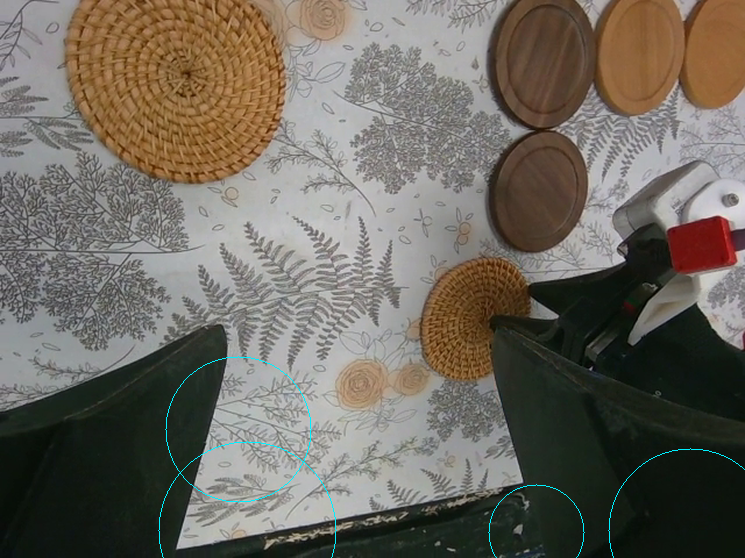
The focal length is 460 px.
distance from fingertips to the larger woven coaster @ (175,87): 17.7 cm.
